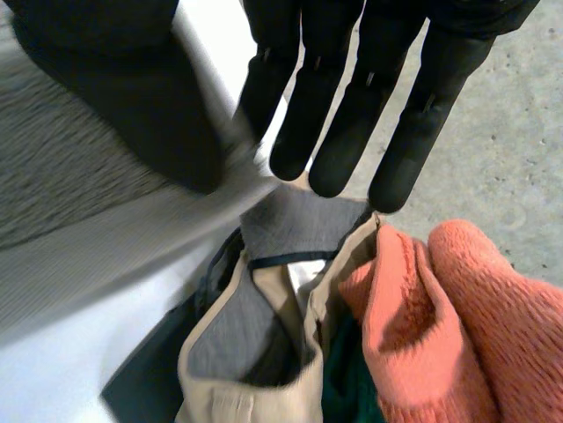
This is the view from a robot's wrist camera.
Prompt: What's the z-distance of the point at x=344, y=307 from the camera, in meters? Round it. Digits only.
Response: 0.17

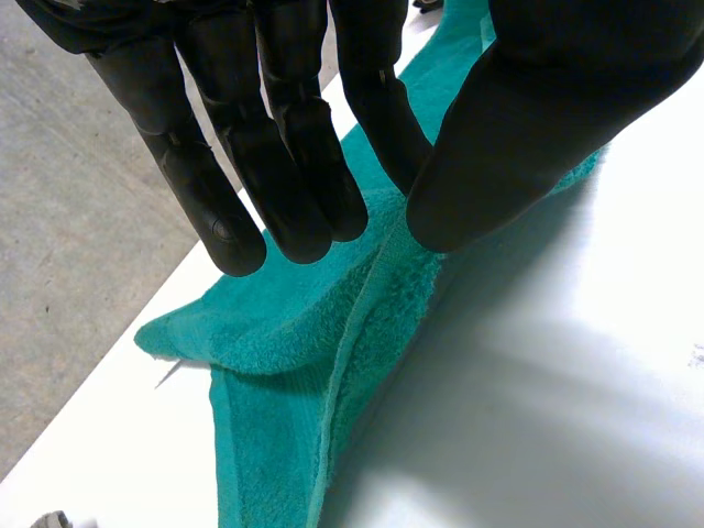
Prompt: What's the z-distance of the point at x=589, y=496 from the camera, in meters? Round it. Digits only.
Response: 0.14

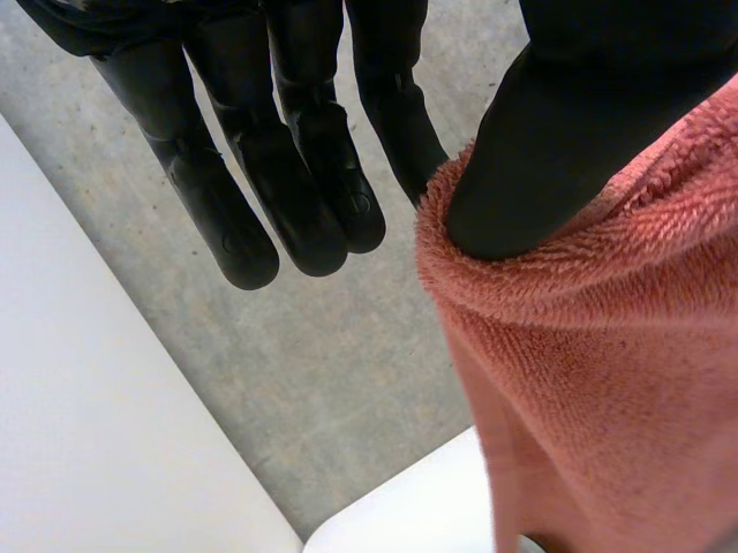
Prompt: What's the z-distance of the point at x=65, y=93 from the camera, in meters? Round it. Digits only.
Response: 0.68

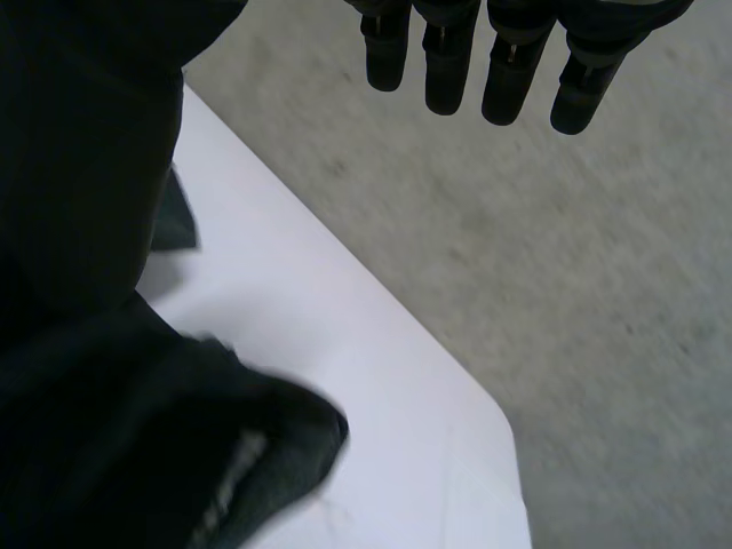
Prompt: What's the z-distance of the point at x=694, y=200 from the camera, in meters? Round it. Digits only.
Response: 0.54

